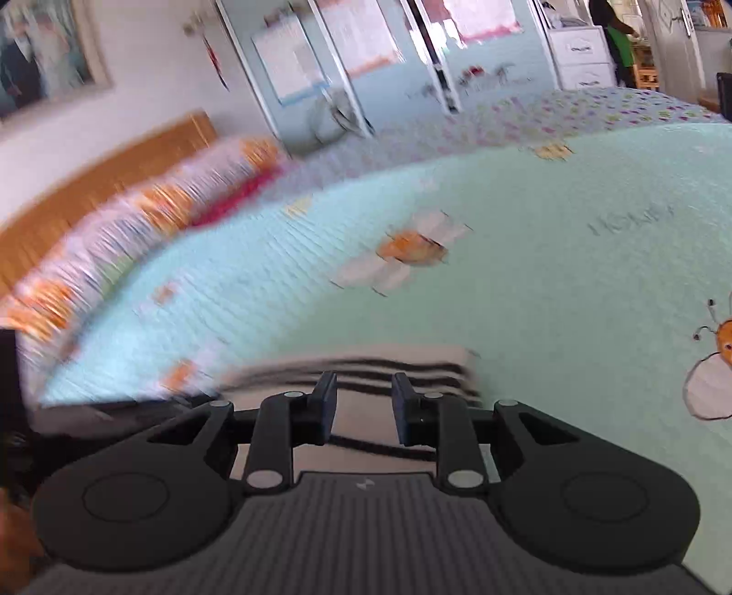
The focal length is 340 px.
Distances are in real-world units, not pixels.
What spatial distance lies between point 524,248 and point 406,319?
0.477ft

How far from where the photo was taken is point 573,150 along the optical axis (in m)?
0.494

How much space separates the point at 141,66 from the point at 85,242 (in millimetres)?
1397

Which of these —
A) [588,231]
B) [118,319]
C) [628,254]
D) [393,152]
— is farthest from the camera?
[393,152]

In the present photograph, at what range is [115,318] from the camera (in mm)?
675

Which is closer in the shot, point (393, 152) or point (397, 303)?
point (397, 303)

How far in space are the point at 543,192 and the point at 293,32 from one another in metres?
2.354

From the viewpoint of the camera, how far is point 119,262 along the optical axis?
0.787 m

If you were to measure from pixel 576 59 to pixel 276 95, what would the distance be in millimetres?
2114

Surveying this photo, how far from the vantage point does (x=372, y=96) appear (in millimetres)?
2017

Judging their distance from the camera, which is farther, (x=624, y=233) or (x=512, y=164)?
(x=512, y=164)

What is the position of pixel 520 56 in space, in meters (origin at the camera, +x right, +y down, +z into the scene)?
(0.926, -1.474, 1.529)

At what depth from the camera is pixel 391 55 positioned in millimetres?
1789

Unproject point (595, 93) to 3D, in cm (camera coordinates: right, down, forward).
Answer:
(79.9, -72.3, 83.2)

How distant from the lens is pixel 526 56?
151.9cm

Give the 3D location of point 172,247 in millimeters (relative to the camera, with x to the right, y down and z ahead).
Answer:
(-618, -162, 938)

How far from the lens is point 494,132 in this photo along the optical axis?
74.2 centimetres

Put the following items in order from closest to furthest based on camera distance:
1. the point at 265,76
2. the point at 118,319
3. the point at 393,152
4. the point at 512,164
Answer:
the point at 512,164 → the point at 118,319 → the point at 393,152 → the point at 265,76

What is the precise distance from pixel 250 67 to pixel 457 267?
2.623m

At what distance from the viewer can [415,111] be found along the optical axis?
2004mm

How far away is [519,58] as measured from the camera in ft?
5.047

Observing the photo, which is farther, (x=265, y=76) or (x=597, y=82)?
(x=265, y=76)

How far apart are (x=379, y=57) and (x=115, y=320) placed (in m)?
2.113
